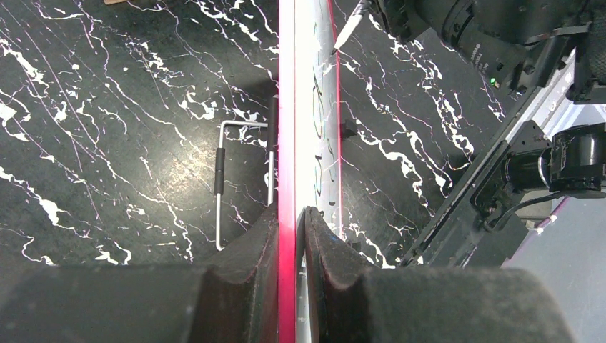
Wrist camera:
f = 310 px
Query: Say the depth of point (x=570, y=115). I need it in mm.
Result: 559 mm.
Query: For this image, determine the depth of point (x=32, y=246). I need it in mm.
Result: 302 mm.
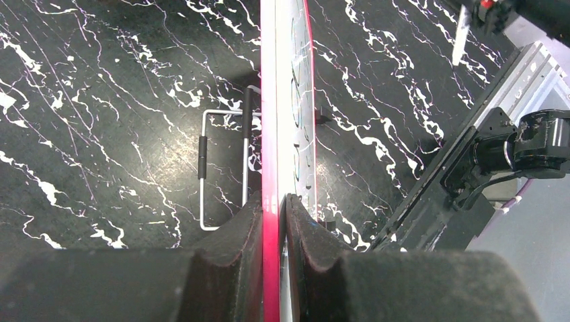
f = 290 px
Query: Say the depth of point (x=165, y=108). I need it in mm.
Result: 360 mm.
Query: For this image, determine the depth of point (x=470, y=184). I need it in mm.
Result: 479 mm.
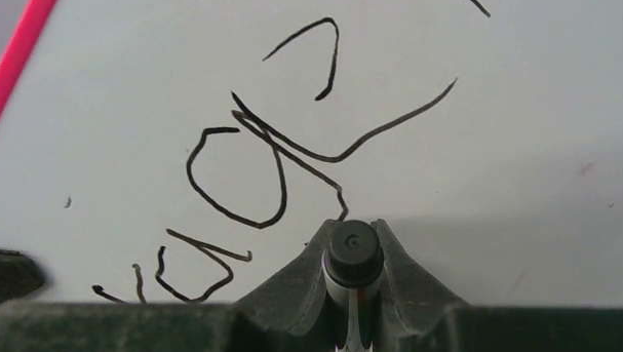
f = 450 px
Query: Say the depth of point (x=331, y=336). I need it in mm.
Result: 103 mm.
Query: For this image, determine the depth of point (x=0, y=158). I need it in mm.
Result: 149 mm.
